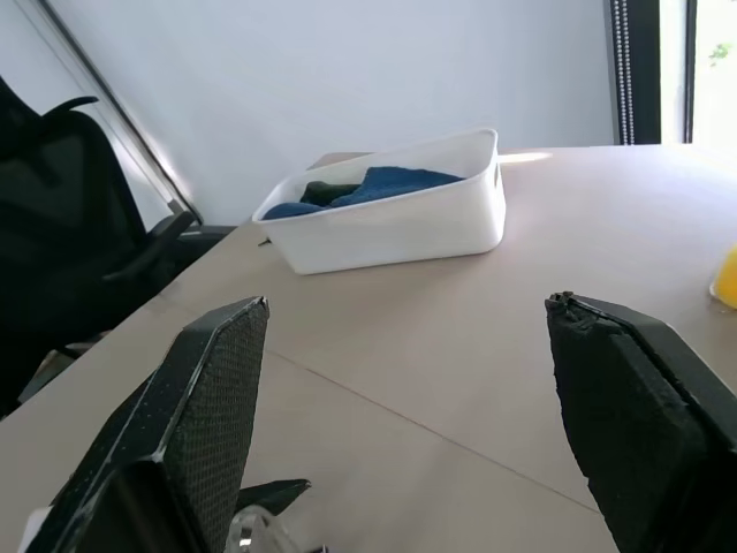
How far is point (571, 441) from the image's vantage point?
88mm

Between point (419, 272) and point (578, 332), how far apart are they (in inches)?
14.83

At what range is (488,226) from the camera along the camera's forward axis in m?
0.423

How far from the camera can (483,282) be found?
1.342 ft

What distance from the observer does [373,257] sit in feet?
1.549

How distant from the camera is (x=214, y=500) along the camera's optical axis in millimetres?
66

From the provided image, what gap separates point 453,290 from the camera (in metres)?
0.418

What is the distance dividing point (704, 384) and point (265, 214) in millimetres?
478

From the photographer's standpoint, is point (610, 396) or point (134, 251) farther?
point (134, 251)

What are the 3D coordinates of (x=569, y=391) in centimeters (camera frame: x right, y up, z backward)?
(4.0, -2.3, -8.8)

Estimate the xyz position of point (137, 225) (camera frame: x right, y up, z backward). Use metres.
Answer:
(-0.517, 0.114, -1.037)

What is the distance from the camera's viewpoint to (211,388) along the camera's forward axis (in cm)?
6.8

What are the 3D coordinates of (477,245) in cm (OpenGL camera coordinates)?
(10.8, 2.7, -43.2)

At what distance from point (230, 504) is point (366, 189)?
1.367 ft

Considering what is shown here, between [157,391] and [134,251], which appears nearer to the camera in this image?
[157,391]

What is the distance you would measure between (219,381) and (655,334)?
0.069 metres

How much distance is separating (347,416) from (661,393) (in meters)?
0.316

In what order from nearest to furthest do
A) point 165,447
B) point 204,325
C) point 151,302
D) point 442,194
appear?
1. point 165,447
2. point 204,325
3. point 442,194
4. point 151,302

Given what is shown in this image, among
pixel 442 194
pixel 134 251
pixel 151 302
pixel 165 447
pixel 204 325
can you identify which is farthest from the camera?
pixel 134 251

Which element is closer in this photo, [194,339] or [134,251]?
[194,339]

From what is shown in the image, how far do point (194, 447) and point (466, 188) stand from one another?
0.362 metres

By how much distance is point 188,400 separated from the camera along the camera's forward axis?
61 millimetres

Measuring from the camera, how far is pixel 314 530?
11.28 inches
